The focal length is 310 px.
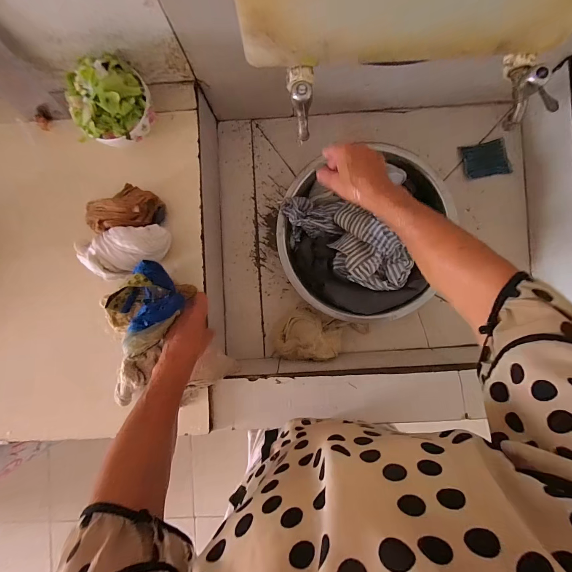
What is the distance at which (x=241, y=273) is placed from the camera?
691 millimetres

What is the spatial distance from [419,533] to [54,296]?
781mm

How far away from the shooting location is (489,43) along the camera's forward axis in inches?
17.91

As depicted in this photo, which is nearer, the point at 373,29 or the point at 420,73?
the point at 373,29

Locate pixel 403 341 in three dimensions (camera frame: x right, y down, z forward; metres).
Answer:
(0.264, 0.125, 0.689)

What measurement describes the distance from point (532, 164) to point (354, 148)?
493mm

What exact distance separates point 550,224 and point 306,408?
0.604 m

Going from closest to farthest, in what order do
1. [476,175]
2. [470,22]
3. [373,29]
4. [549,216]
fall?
[470,22] < [373,29] < [549,216] < [476,175]

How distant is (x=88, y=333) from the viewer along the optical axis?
0.726m

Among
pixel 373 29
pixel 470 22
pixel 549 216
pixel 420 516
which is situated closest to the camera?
pixel 420 516

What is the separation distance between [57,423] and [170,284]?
0.462 meters

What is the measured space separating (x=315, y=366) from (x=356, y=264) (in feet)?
0.763

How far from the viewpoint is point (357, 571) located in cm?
14.7

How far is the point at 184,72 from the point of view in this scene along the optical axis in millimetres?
548

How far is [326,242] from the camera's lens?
61.2cm

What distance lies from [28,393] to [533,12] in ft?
3.469

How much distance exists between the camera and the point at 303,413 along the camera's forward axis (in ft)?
1.858

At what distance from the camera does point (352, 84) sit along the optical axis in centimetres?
63.1

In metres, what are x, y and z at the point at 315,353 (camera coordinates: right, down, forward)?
(0.059, 0.135, 0.610)

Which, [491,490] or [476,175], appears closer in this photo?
[491,490]

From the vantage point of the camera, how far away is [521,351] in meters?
0.240

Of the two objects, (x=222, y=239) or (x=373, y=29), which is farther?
(x=222, y=239)

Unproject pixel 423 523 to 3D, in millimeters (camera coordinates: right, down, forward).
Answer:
(79, 136, 176)
